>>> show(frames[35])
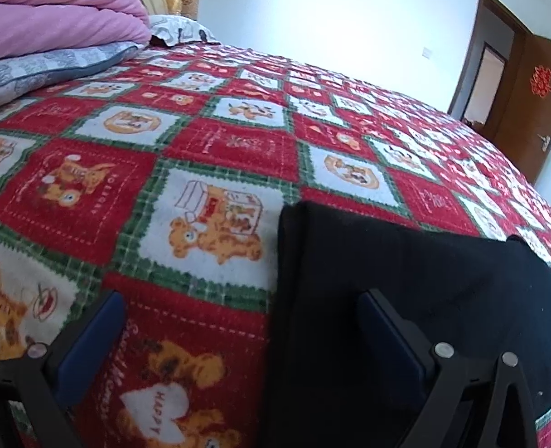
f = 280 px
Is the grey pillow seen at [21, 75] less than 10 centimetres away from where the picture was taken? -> no
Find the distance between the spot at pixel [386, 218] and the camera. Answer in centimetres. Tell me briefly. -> About 18.8 centimetres.
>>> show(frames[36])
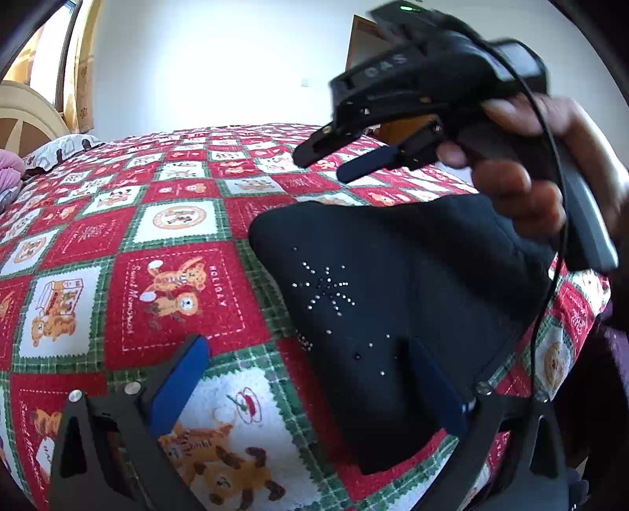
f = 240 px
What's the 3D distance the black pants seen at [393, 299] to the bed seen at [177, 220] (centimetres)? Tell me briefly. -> About 19.0 centimetres.
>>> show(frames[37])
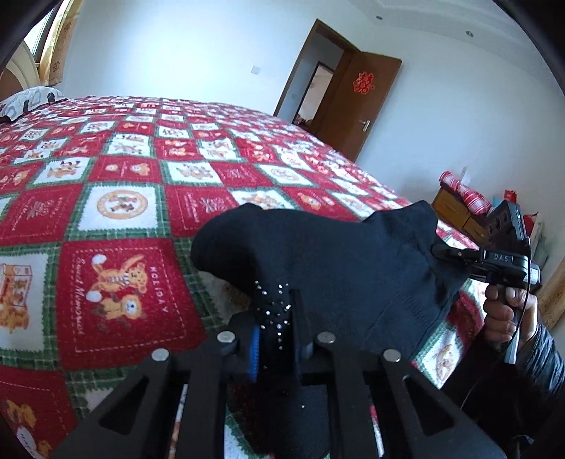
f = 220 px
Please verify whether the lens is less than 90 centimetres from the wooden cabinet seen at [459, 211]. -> no
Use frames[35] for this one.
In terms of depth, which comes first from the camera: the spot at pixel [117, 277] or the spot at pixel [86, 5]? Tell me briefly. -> The closer one is the spot at pixel [117, 277].
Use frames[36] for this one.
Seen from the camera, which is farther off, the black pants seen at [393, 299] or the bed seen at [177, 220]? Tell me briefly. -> The bed is deeper.
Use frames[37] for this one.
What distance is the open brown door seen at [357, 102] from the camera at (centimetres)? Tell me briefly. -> Its depth is about 221.3 centimetres.
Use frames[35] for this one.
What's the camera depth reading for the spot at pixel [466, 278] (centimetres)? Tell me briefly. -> About 13.8 centimetres.
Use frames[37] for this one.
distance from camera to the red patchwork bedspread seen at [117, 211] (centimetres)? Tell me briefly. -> The depth is 15.5 centimetres.
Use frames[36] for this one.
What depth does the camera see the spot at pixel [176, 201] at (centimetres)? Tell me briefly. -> Depth: 22.9 centimetres.
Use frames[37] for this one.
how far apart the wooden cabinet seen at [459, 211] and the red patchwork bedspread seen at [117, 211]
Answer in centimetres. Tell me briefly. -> Straight line: 179.8 centimetres.
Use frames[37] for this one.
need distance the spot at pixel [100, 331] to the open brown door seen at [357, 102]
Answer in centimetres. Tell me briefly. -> About 302.6 centimetres.
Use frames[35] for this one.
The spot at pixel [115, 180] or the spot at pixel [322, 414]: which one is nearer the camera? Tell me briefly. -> The closer one is the spot at pixel [322, 414].
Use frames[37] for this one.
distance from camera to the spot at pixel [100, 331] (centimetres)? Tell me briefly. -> Estimated at 8.5 centimetres.
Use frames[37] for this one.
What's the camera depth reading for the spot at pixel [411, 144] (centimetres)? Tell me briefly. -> Close to 186.1 centimetres.
